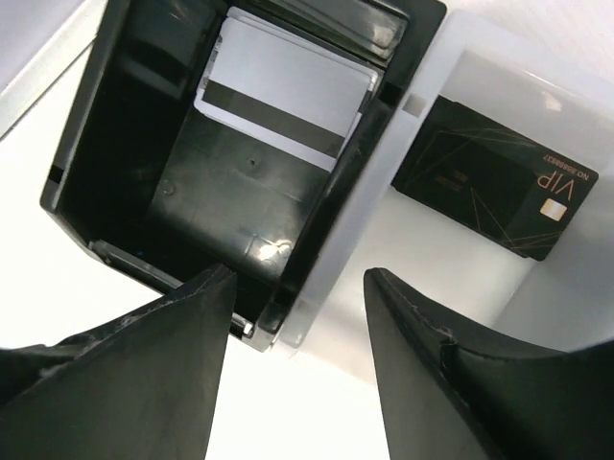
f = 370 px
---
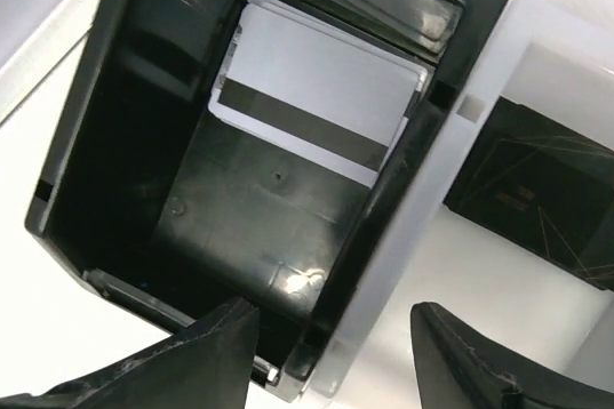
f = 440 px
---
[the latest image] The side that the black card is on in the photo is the right.
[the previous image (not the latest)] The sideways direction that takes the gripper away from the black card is left.
